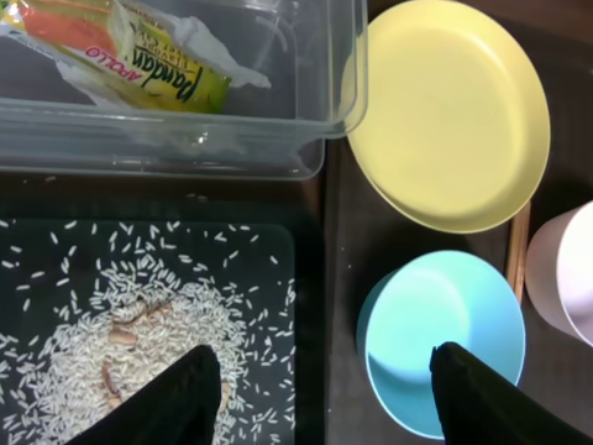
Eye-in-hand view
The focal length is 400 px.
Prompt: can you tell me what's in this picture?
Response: a top-down view of a dark surface with scattered rice-like grains, some plastic tableware, a clear bin holding a wrapper, and two dark gripper fingers at the bottom.

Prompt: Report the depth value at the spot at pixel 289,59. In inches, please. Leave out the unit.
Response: 11.6

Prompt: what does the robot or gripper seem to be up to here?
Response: possibly tidying or sorting tableware

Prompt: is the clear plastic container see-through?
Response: yes, you can see through its sides.

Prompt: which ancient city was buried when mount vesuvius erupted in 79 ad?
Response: pompeii was buried by that eruption, along with nearby herculaneum.

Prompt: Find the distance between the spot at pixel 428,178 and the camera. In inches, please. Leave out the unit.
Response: 12.3

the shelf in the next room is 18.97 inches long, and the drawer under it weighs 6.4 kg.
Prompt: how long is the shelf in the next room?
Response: it's 18.97 inches long.

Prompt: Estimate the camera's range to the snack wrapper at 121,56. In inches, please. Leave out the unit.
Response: 9.0

